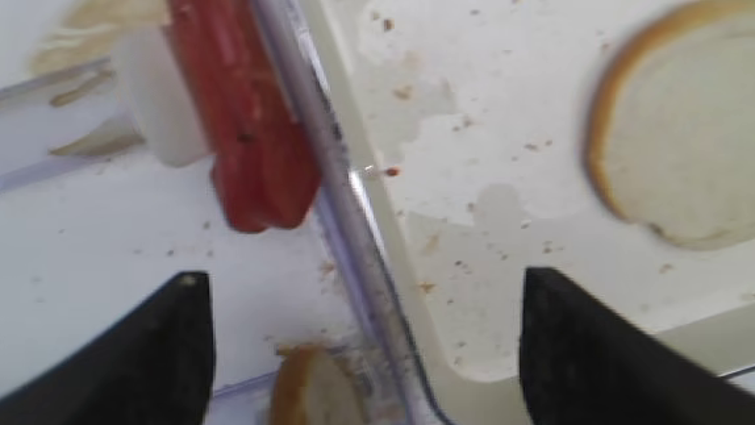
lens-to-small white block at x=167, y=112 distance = 0.185 m.
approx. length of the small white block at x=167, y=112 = 0.040 m.
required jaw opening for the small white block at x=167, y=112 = 0.017 m.
